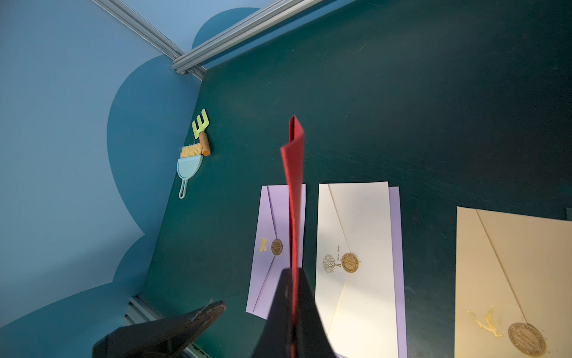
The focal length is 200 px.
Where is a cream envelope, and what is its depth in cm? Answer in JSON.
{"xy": [356, 296], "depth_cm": 28.5}
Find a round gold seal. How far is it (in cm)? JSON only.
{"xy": [525, 336], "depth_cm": 20.0}
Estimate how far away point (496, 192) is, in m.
0.240
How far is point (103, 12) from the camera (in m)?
0.537
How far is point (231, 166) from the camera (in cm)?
51.7
